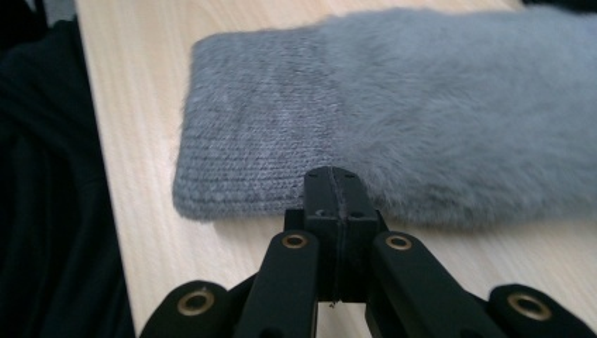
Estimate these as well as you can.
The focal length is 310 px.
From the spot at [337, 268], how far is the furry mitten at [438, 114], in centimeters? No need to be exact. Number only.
10
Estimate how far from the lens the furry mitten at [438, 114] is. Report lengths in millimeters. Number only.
149
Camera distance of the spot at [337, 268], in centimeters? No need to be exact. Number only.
8
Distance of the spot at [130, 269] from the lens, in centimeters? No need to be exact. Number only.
15
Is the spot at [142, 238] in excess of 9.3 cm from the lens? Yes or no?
yes
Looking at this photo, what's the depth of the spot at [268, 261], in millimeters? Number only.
67
